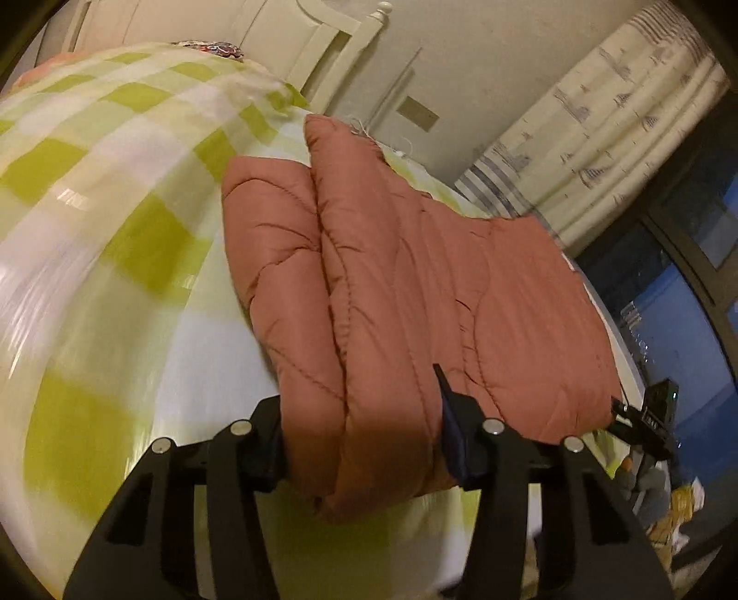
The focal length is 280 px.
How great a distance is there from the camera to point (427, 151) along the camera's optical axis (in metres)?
1.155

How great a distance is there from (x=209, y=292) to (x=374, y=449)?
0.415 feet

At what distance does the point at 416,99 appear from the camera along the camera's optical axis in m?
0.962

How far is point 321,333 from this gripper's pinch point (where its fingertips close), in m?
0.040

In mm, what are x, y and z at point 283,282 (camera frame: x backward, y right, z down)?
(-113, -34, -9)

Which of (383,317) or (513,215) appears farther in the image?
(513,215)

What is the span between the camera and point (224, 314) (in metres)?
0.146

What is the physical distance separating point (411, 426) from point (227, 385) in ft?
0.305

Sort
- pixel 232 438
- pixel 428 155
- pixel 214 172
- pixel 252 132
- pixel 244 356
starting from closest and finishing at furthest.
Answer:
1. pixel 232 438
2. pixel 244 356
3. pixel 214 172
4. pixel 252 132
5. pixel 428 155

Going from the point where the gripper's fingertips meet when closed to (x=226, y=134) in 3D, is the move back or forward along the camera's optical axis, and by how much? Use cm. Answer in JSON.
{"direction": "forward", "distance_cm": 7.6}

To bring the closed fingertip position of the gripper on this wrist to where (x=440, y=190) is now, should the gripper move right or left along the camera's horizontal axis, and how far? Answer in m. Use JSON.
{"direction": "right", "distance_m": 0.143}

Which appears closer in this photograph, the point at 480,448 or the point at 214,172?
the point at 480,448

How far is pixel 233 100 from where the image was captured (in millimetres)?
226

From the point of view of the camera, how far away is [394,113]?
3.316 feet

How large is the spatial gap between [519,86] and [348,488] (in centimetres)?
148.3

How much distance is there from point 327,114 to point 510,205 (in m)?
0.818

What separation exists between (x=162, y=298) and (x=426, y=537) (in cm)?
20.1

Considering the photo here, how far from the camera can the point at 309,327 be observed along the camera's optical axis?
0.103 m

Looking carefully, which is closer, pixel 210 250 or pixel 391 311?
pixel 391 311

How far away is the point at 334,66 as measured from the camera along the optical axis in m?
0.789

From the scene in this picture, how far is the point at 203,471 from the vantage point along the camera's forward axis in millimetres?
64

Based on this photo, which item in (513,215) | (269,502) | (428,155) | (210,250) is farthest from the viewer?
(428,155)

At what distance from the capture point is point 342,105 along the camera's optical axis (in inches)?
37.91

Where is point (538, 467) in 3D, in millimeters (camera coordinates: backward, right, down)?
(-62, 49, 47)

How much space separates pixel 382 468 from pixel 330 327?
2.16 inches

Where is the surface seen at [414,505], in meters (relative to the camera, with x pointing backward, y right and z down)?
(-0.134, 0.027, 0.115)

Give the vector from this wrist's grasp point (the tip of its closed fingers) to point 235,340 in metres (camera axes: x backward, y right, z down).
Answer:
(-0.011, -0.071, -0.016)
